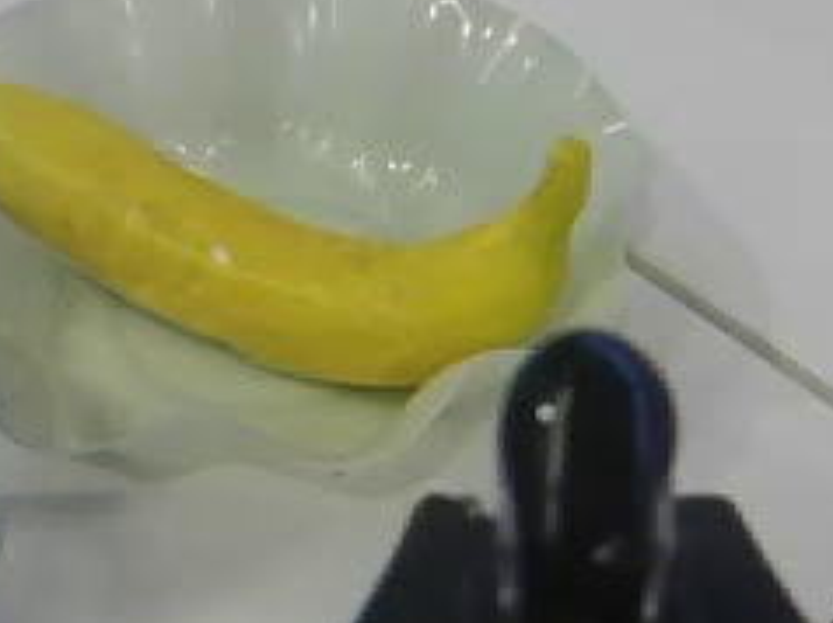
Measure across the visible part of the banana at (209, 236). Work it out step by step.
True span ≈ 16.3 cm
Opposite edges: (12, 218), (566, 271)
Span in the image = √((566 - 12)² + (271 - 218)²) = 557 px
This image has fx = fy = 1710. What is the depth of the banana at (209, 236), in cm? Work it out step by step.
Depth = focal length · true span / span in the image = 1710 · 16.3 / 557 = 50.0 cm
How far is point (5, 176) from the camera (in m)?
0.488
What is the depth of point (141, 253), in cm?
48.2
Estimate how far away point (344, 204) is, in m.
0.549
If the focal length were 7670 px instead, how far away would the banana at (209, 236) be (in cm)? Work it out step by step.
Depth = focal length · true span / span in the image = 7670 · 16.3 / 557 = 224.5 cm
